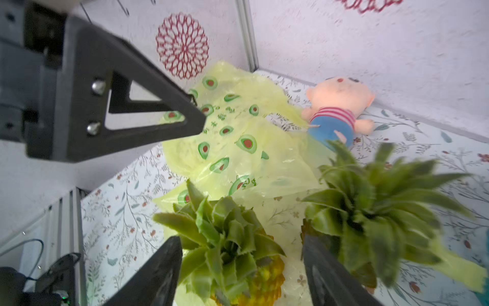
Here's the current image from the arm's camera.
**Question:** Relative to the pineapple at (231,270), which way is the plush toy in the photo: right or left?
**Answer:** right

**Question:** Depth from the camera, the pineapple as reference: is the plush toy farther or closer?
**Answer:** farther

